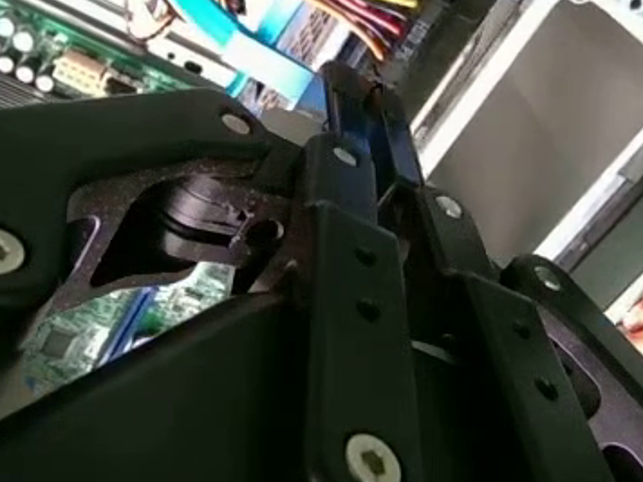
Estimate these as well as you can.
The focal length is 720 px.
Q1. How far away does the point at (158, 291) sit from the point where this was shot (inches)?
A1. Maybe 16 inches.

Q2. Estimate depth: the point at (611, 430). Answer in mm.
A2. The camera is 108 millimetres from the point at (611, 430).

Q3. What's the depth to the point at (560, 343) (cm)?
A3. Depth: 12 centimetres.

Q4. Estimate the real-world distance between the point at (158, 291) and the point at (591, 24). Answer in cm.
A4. Close to 27 centimetres.

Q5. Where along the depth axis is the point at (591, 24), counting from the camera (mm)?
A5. Its depth is about 255 millimetres.

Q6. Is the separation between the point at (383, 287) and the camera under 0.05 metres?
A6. no

